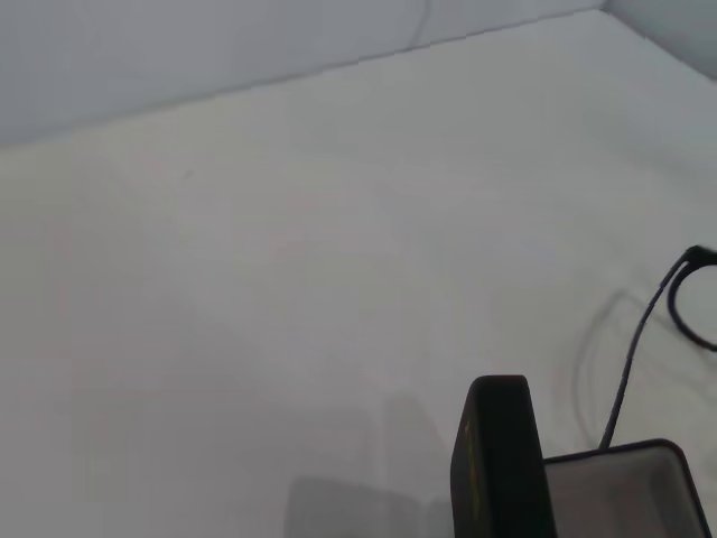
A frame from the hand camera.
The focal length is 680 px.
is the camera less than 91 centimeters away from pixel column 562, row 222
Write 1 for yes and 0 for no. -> 1
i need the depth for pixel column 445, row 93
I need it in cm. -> 53.0 centimeters
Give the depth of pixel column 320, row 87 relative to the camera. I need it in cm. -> 47.4 centimeters
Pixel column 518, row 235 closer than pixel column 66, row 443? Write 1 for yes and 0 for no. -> 0
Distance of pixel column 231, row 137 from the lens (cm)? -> 40.2 centimeters
